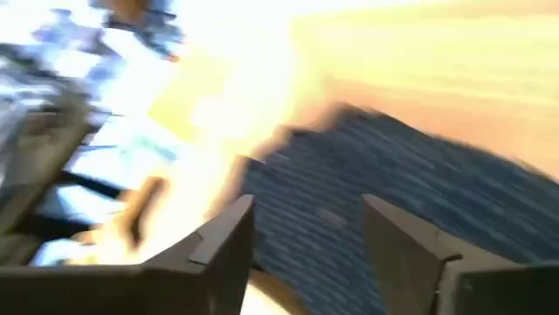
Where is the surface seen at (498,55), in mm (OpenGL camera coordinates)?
(178, 85, -232)

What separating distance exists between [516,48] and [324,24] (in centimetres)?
19.0

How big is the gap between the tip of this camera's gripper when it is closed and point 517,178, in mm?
169

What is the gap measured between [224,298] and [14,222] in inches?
39.79

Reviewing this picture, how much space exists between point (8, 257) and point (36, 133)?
1.173ft

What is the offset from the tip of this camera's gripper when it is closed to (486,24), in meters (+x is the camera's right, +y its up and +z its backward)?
(0.147, 0.123, -0.108)

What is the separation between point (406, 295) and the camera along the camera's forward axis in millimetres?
73

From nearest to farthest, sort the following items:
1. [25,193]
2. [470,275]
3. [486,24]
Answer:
1. [470,275]
2. [486,24]
3. [25,193]

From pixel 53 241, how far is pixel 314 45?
0.942 meters

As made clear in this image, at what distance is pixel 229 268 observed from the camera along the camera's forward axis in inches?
2.79

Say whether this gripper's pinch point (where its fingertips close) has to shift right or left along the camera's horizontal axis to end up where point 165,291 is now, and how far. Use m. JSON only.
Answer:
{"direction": "left", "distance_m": 0.028}

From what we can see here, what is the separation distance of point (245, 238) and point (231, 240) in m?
0.015

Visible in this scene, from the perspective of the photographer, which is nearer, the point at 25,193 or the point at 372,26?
the point at 372,26

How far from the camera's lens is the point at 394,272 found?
0.259ft

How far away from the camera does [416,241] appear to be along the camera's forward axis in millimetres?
68

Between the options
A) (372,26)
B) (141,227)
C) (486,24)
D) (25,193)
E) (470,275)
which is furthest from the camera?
(25,193)

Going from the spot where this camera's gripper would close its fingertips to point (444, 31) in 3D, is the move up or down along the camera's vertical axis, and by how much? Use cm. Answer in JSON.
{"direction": "up", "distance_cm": 12.9}

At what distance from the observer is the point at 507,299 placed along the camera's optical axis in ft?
0.145

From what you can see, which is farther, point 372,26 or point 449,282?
point 372,26

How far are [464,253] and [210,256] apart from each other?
0.183ft

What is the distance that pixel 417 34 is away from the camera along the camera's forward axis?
0.263 m

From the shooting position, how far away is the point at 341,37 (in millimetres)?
333

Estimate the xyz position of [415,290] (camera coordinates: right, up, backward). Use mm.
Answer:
(33, -32, -69)

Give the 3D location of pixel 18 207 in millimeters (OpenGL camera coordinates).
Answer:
(-734, -136, -779)

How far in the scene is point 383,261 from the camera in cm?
8.6

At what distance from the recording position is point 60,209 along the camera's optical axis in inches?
34.14

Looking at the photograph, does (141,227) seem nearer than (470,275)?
No
